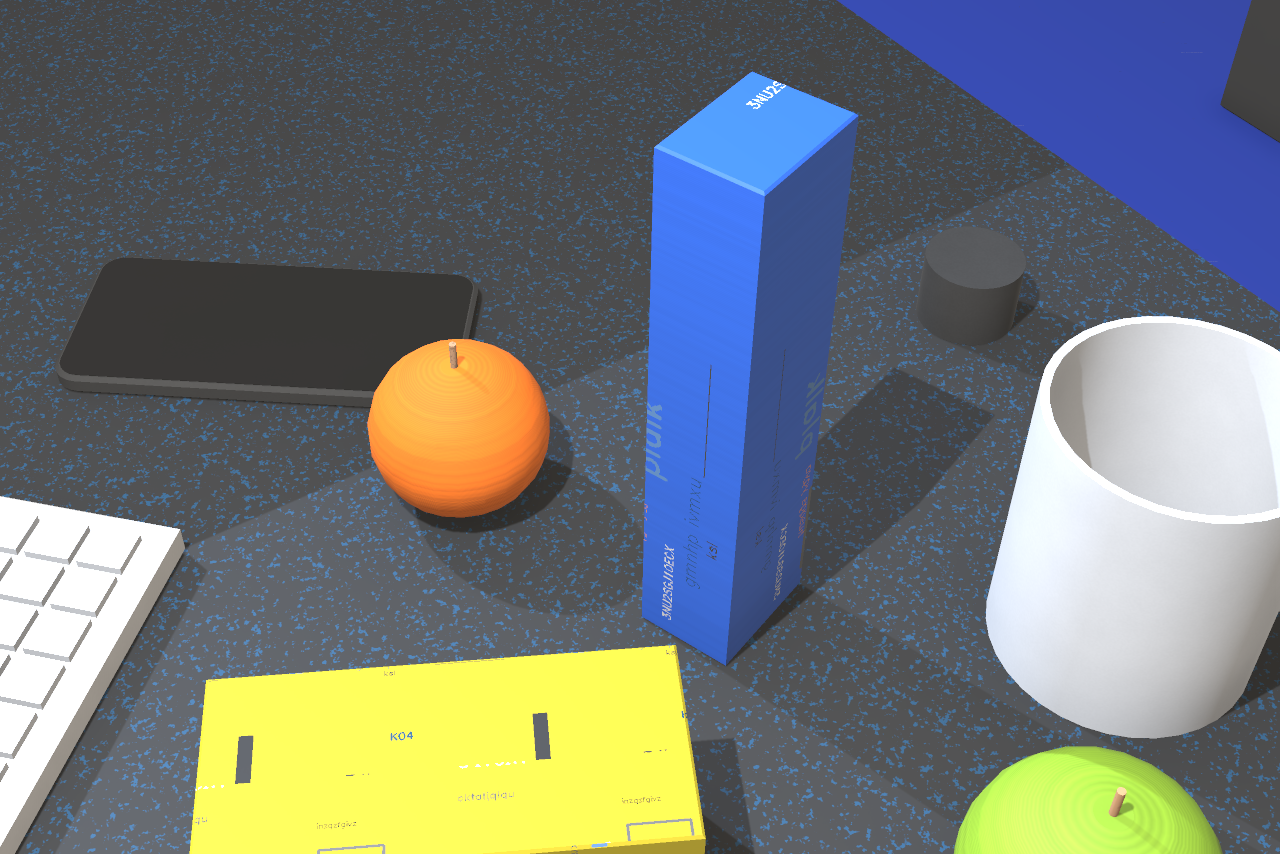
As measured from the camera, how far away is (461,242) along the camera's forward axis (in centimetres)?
72.2

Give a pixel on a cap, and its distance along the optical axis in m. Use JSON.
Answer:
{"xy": [970, 285], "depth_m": 0.661}

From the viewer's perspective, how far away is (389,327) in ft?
2.197

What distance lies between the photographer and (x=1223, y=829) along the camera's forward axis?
0.520 metres

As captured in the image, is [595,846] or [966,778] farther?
[966,778]

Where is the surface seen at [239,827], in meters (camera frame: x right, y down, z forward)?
(-0.102, 0.102, 0.432)

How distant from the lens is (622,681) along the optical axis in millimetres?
467

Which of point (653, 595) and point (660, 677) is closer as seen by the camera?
point (660, 677)

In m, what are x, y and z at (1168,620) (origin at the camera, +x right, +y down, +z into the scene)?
(0.157, 0.058, 0.503)

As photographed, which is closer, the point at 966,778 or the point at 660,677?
the point at 660,677

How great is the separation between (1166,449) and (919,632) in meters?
0.104

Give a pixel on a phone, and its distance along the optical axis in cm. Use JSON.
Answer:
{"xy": [257, 329], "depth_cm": 66.8}

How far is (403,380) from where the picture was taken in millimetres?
579

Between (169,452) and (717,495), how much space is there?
0.761 ft

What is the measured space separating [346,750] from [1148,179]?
164.0cm

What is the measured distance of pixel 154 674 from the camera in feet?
1.825

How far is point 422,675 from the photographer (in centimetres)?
46.7

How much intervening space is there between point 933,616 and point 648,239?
22.8 cm

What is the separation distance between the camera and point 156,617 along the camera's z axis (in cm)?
57.3
